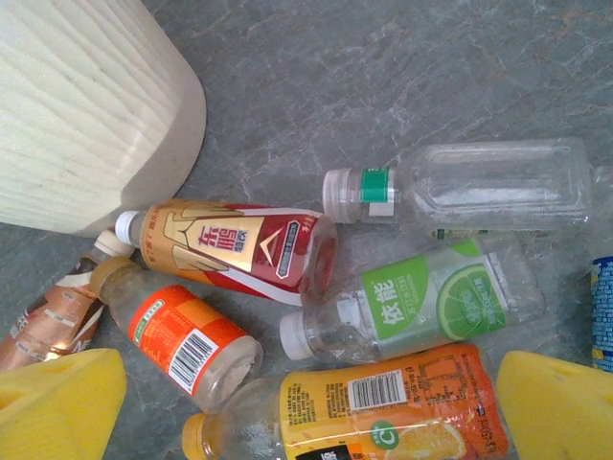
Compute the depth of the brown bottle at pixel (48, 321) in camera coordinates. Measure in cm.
The camera is 30.3 centimetres from the brown bottle at pixel (48, 321).
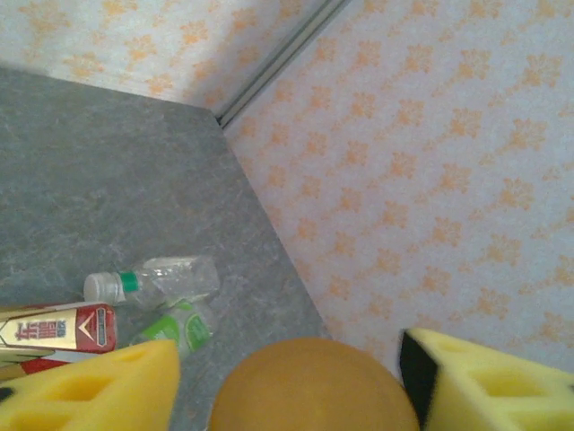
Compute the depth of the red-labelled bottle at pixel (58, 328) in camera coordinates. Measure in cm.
The camera is 31.8 centimetres from the red-labelled bottle at pixel (58, 328).
